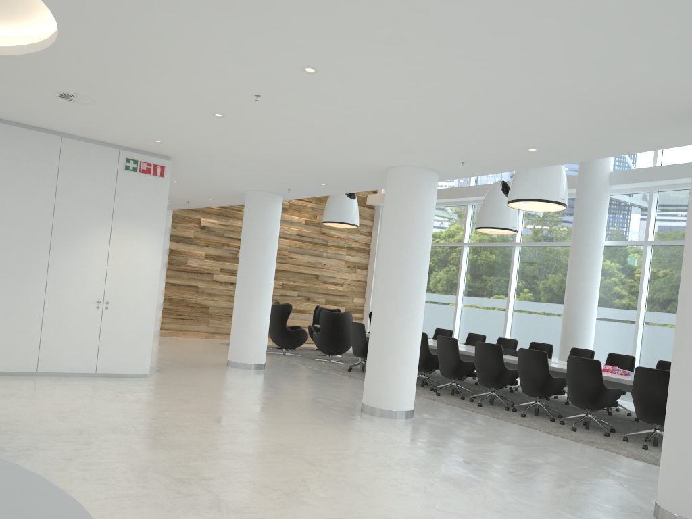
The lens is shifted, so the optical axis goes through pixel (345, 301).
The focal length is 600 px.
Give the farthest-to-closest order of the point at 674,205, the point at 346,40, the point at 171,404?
1. the point at 674,205
2. the point at 171,404
3. the point at 346,40

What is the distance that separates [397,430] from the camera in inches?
262

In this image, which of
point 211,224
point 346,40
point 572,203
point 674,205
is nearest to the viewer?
point 346,40

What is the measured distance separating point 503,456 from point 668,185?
834cm

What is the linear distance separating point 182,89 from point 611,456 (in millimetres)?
5763

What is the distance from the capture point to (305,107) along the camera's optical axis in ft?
18.0

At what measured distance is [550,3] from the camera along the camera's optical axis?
324 cm

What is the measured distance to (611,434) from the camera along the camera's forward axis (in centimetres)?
784

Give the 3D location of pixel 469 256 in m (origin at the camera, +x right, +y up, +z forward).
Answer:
(3.24, 1.17, 15.72)

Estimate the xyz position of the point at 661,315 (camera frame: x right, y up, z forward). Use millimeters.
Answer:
(6199, -293, 11760)

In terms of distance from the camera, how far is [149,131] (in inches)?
277

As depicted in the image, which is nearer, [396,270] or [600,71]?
[600,71]

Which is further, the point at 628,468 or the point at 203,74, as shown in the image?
the point at 628,468

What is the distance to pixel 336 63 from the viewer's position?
439cm

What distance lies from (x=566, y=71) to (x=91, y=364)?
6.66m

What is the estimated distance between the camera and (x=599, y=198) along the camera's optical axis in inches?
480

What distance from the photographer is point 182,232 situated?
48.6 feet

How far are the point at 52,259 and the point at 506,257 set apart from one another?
34.7 feet

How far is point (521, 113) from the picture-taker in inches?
198

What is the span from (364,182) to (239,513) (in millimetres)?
5867

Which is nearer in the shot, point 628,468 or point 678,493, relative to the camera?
point 678,493

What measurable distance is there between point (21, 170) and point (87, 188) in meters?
0.77

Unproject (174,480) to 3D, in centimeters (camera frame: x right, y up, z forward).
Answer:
(-120, -126, 419)
